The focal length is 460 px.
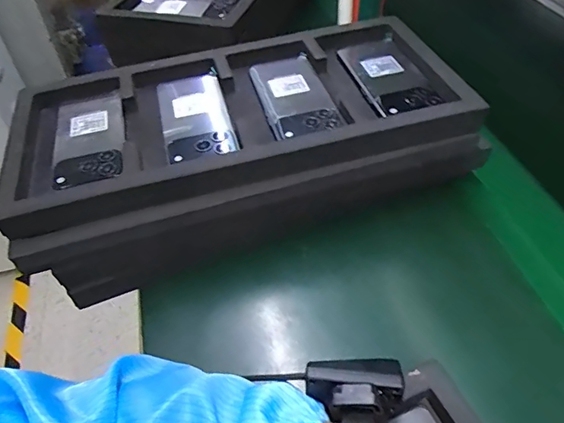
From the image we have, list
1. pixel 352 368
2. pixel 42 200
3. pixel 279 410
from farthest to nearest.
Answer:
pixel 42 200 > pixel 352 368 > pixel 279 410

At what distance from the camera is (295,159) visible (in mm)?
445

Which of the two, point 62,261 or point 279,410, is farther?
point 62,261

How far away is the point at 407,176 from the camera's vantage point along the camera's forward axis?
0.494 m

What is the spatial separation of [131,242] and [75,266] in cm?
5.8

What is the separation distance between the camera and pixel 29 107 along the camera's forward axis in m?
0.539

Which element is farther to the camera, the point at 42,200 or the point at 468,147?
the point at 468,147

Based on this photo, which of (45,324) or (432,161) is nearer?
(432,161)

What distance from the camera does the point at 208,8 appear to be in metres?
0.731

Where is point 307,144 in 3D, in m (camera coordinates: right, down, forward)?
(0.024, -0.064, 0.441)

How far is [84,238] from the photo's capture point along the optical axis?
43.0 centimetres

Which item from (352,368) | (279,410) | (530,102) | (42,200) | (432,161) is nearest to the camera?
(279,410)

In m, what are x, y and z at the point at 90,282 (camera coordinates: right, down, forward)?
(-0.195, 0.073, 0.462)

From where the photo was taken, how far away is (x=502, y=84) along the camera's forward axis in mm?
1447

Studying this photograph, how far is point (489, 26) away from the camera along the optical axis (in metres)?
1.354

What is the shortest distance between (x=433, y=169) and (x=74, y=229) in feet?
1.229

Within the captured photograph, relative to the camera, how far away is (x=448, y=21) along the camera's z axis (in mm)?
1380

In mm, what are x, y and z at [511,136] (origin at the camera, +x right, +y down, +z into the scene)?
(726, -240, 1485)

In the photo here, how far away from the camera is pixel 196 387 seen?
1.021ft

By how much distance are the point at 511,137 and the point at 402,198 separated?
114.1 centimetres

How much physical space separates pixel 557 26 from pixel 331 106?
43.13 inches

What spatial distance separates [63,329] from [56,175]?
1209 mm

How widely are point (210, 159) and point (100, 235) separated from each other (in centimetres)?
12.7
